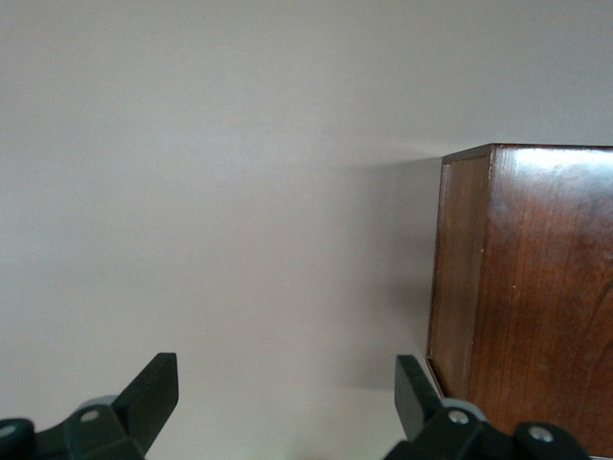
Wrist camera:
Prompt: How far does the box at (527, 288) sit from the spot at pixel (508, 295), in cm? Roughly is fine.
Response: 2 cm.

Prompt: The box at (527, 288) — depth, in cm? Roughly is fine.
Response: 40 cm.

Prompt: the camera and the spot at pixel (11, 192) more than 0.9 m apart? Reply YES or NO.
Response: NO.

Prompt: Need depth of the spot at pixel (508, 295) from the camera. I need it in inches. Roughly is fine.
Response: 16 in.

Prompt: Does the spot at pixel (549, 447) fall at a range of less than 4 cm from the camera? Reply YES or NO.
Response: NO.

